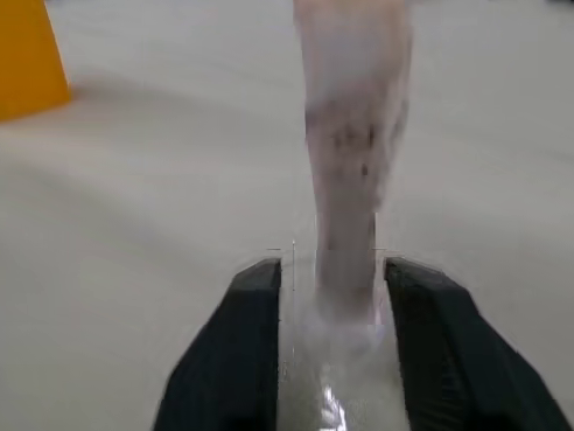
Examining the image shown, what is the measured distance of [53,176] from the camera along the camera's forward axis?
201 millimetres

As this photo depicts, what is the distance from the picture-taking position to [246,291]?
7.6cm

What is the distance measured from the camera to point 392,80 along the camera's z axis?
0.227 feet

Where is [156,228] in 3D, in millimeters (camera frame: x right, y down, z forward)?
(-46, 5, 162)

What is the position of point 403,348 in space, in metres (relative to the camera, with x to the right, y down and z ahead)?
(0.022, 0.025, 0.084)

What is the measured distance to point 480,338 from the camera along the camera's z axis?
0.066 metres

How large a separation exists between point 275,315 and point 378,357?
0.113 feet

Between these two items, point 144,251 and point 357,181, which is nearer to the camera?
point 357,181

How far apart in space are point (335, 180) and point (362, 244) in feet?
0.058

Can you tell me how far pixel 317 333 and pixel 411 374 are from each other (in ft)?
0.088

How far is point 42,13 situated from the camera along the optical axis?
25.5 cm

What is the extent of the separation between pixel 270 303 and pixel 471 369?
31mm

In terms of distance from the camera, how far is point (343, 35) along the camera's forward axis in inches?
2.57

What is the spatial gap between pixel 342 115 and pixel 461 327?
0.119 feet

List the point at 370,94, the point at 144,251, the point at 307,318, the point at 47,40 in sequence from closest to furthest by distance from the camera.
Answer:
the point at 370,94, the point at 307,318, the point at 144,251, the point at 47,40

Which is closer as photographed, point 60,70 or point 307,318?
point 307,318

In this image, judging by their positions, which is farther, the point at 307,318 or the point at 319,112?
the point at 307,318

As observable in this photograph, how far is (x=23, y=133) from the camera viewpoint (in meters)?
0.245

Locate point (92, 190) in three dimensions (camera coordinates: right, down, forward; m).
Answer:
(-0.079, -0.010, 0.188)

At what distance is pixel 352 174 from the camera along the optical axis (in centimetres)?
7.3

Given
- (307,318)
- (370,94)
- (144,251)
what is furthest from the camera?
(144,251)

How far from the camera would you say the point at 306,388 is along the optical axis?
0.307ft
